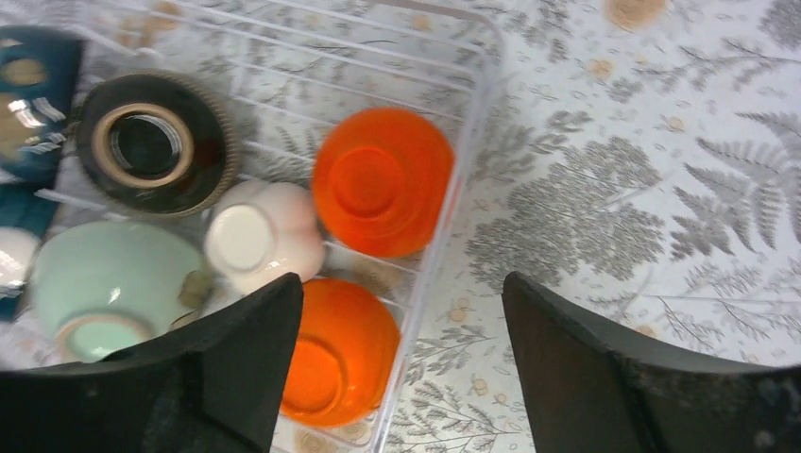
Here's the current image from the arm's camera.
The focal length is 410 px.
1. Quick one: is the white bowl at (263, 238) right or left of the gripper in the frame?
left
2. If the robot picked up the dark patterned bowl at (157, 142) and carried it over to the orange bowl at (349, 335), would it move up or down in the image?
down
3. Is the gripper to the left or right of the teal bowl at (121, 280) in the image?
right
